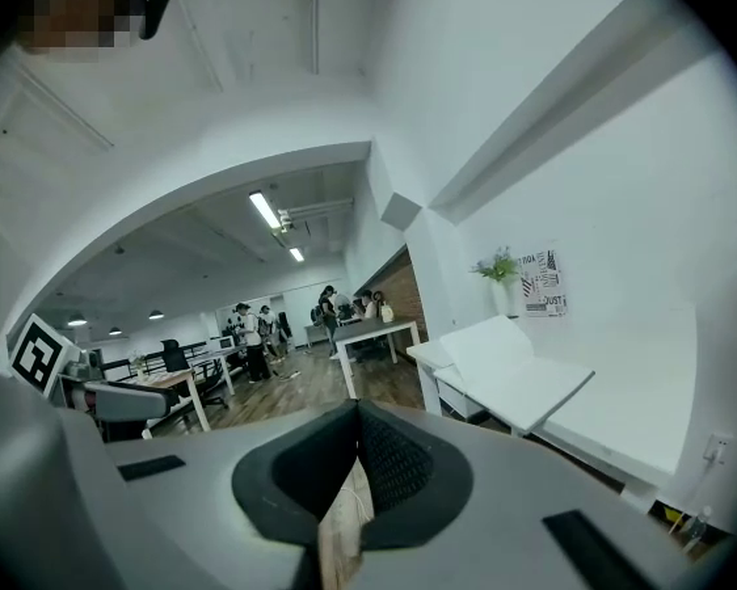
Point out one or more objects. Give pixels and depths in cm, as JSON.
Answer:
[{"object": "notebook", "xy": [512, 371], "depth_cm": 36.2}]

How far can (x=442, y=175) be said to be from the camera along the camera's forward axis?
95.1cm

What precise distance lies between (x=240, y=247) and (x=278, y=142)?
4.102 m

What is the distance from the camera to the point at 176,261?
374.8 cm

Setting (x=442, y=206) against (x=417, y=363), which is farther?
(x=442, y=206)

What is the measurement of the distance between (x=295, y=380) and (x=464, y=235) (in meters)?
3.188

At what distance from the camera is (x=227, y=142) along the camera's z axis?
1.109 m

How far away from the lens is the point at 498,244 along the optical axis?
89.6cm

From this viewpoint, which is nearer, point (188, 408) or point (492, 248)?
point (492, 248)

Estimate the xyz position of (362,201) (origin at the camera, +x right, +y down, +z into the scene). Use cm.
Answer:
(-8.0, -141.8, 283.9)

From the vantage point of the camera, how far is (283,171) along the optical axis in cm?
136.4

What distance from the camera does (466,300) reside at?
115.8cm

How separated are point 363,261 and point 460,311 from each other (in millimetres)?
2691

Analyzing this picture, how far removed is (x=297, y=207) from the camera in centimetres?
330.7

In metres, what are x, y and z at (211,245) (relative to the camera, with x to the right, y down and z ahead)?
(-3.677, -1.199, 3.844)

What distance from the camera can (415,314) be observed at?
2.205 meters

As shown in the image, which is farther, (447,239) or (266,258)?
(266,258)

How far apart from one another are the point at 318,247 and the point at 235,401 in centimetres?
409.6
